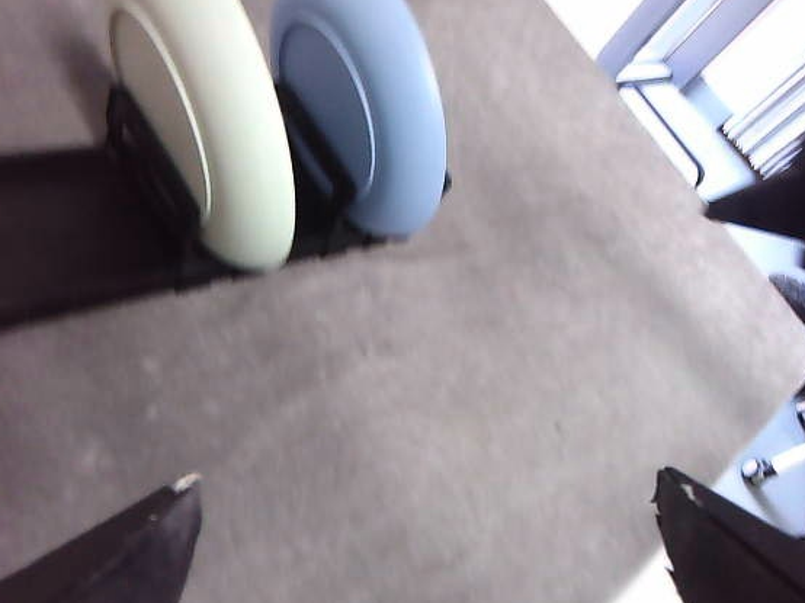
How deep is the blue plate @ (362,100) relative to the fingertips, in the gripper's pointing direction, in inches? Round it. 12 inches.
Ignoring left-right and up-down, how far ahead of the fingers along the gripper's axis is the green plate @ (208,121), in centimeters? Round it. 23 centimeters.
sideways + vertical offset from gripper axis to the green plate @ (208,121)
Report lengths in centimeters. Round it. 11 centimeters left, then 6 centimeters up.
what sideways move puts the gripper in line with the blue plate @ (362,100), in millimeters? 41 millimeters left.
